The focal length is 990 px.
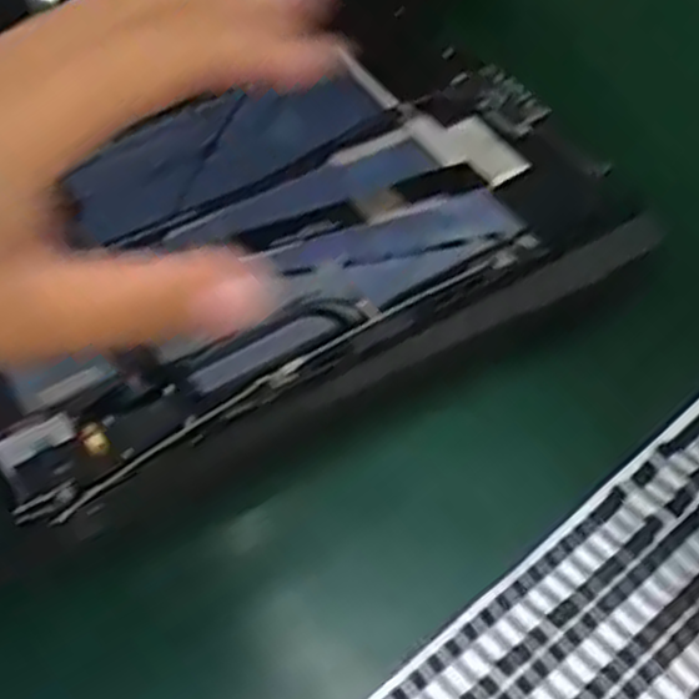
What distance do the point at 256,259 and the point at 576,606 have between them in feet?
0.510

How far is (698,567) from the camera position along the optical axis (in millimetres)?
299

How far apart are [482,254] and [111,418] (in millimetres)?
139

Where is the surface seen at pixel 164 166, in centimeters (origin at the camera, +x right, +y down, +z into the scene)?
(-7.1, -7.0, 38.2)

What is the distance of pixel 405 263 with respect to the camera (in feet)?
1.153

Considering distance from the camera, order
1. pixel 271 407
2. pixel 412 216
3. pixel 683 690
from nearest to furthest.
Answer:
1. pixel 683 690
2. pixel 271 407
3. pixel 412 216

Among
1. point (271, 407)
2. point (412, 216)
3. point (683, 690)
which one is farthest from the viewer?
point (412, 216)

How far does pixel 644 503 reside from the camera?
0.313 meters

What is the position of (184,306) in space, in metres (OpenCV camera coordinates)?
(-0.033, -0.009, 0.202)

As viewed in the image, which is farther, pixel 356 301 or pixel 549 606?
pixel 356 301

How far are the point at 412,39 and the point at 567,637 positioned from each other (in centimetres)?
35.6

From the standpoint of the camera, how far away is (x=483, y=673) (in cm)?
28.1

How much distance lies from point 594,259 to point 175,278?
0.197 m

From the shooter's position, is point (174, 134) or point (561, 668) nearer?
point (561, 668)

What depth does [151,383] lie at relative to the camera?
12.47 inches

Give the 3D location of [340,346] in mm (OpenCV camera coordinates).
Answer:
(-3, -1, 326)

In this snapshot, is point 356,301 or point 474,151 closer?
point 356,301

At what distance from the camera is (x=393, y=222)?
0.364 m

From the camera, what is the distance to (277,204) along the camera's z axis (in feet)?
1.223

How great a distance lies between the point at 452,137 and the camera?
1.279 feet

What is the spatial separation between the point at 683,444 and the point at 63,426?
0.200m

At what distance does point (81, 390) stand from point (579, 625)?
171mm

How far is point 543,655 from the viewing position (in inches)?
11.17
